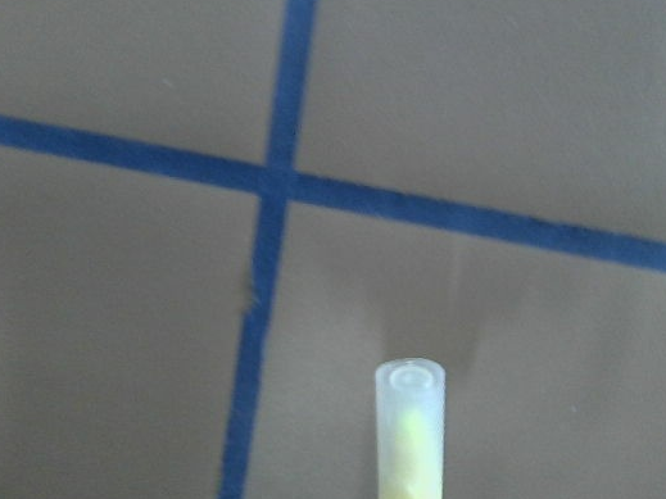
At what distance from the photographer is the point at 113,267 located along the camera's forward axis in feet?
0.700

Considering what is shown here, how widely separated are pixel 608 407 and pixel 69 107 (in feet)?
0.707

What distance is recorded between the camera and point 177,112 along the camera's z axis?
202 mm

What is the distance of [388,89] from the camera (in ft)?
0.641

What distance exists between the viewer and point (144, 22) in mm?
197

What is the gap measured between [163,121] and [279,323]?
8.0cm

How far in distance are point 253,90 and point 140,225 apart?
0.061 meters

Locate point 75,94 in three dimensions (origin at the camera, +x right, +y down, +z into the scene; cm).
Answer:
(-8.7, -5.2, 20.3)

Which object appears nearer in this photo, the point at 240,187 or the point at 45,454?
the point at 240,187

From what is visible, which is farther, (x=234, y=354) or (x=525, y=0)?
(x=234, y=354)

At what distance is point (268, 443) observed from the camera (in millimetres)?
221

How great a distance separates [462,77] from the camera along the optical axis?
0.193m

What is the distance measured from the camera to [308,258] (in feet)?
0.682

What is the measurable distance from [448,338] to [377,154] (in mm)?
69

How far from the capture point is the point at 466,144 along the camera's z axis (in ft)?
0.646

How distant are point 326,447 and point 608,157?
0.143 metres

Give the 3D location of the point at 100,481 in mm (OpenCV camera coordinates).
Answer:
(-88, 88, 229)

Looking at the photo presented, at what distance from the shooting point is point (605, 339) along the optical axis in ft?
0.673

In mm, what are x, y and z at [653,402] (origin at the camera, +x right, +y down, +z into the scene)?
(115, 55, 208)

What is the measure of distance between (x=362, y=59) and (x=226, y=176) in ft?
0.198

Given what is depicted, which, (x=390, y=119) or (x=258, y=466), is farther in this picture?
(x=258, y=466)
